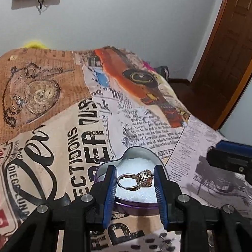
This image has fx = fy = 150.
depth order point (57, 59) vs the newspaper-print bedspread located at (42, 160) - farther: Point (57, 59)
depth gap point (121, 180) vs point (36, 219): 5.1 inches
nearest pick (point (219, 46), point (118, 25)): Point (118, 25)
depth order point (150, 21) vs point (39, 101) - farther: Point (150, 21)
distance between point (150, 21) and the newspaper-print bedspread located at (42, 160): 63.4 inches
